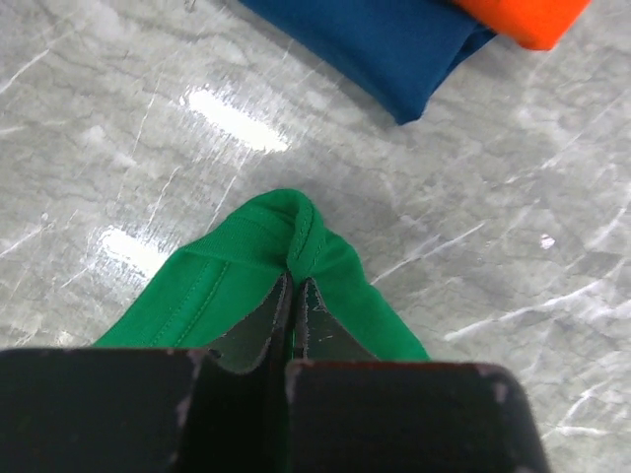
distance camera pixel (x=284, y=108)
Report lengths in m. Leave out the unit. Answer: 0.160
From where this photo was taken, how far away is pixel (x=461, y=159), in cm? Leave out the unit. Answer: 17.1
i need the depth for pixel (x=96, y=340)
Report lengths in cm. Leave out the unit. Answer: 16.7
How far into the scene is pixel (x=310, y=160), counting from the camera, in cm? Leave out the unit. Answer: 16.5
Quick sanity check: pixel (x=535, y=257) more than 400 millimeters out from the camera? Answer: no
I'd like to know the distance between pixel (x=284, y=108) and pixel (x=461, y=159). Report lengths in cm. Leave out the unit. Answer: 8.1
